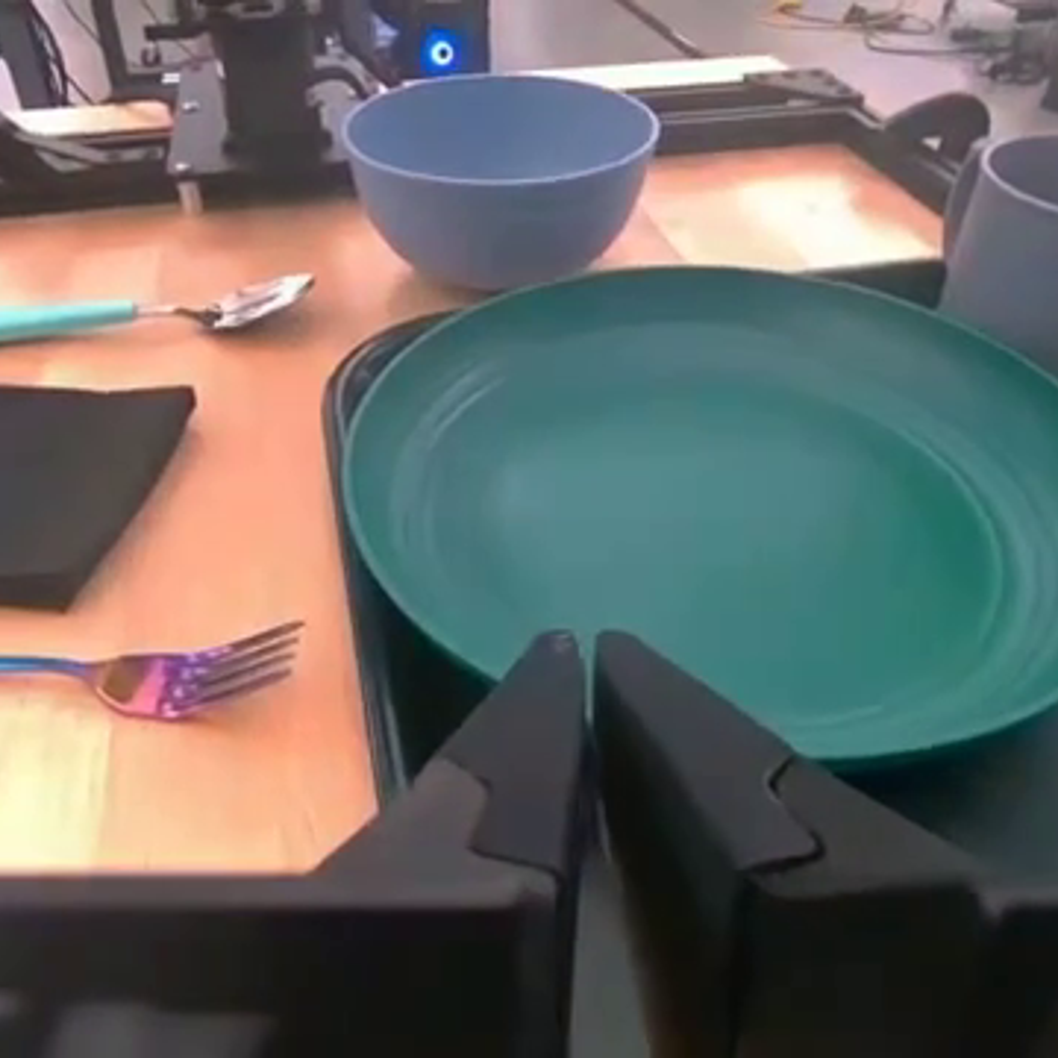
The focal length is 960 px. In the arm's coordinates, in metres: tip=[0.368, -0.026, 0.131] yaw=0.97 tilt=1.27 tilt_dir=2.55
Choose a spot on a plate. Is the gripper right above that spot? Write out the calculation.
Plate: at (747, 504)
Spot straight below the gripper: below the image
Offset right in the image ≈ 0.071 m
Offset up in the image ≈ 0.202 m
Image right, in the arm's axes = (cos(yaw), sin(yaw)) = (cos(0.97), sin(0.97)) = (0.565, 0.825)
Image up, in the arm's axes = (-sin(yaw), cos(yaw)) = (-0.825, 0.565)
Move = offset right × image right + offset up × image up = 0.071 × (0.565, 0.825) + 0.202 × (-0.825, 0.565) = (-0.127, 0.173) m
Goal = tip + move = (0.368, -0.026) + (-0.127, 0.173) = (0.241, 0.147) m
Distance to move = √((-0.127)² + 0.173²) = 0.215 m
Lined up (within 0.02 m)? 0.215 ≥ 0.02, so no
